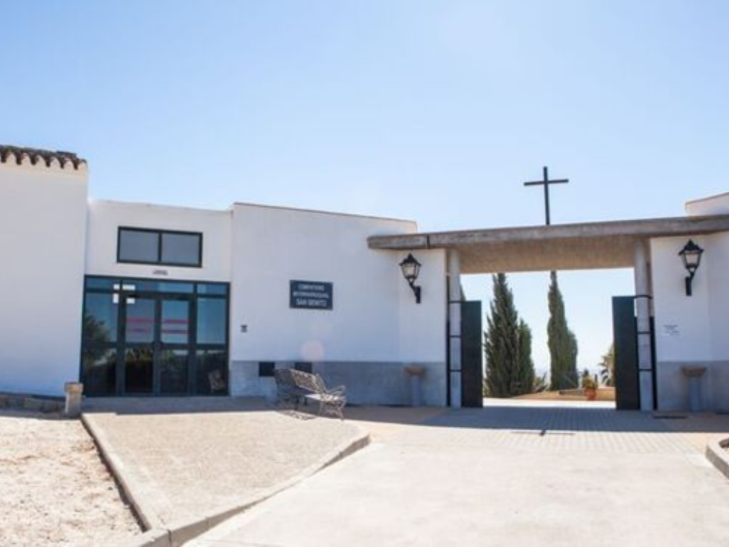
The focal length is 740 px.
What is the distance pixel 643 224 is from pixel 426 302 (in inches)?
190

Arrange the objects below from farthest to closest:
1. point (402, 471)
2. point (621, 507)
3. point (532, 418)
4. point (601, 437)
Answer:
point (532, 418) > point (601, 437) > point (402, 471) > point (621, 507)

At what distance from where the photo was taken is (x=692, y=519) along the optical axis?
5.70m

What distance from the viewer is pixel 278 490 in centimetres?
670

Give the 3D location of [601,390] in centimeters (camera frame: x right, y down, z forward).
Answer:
(706, 348, 2166)

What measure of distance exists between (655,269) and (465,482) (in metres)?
9.25

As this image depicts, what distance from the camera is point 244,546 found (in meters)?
5.13

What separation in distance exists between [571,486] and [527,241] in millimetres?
8687

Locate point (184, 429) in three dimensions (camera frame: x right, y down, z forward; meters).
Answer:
(-2.42, 2.09, 9.96)

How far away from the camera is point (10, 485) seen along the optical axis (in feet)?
20.9

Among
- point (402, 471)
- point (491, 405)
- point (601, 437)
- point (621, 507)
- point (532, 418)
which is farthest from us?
point (491, 405)

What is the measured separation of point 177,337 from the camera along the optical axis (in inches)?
605

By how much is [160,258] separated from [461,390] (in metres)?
6.98

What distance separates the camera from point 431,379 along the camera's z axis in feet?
52.4

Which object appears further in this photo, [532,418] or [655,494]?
[532,418]

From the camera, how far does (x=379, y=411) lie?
47.6ft

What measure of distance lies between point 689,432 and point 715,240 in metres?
5.16

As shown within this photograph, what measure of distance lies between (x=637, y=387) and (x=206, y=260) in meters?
9.34

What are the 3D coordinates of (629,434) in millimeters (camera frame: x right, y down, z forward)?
(3861, 2352, 10595)

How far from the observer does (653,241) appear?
14761mm

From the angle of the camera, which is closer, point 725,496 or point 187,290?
point 725,496

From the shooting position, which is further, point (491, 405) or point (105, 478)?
point (491, 405)

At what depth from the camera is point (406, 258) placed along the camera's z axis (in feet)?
53.3
